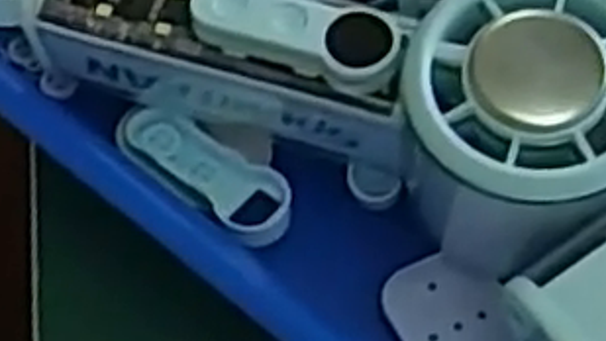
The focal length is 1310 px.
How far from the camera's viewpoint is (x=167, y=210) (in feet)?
1.028

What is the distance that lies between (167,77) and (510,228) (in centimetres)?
9.3

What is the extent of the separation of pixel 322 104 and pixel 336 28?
1.9cm

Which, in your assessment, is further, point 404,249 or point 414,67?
point 404,249

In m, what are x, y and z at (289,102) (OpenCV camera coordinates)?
(-0.003, -0.016, 0.314)

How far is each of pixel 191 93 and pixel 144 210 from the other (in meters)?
0.034

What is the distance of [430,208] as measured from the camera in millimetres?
331

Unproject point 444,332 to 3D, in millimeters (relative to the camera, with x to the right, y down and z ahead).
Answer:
(34, 40, 322)

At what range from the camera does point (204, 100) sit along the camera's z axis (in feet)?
1.079

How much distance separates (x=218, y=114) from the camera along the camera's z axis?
1.087 ft

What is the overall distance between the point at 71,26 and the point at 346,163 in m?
0.077

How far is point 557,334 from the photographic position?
27.4 centimetres

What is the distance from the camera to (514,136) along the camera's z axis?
28.2cm

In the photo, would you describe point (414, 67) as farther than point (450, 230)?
No

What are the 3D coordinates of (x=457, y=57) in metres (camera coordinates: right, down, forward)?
(0.035, -0.025, 0.293)

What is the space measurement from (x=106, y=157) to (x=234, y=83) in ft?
0.120

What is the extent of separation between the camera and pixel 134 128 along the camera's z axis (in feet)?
1.127

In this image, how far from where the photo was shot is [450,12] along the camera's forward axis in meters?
0.295

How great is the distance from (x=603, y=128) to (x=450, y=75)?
3.5 centimetres

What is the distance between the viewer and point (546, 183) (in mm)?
275
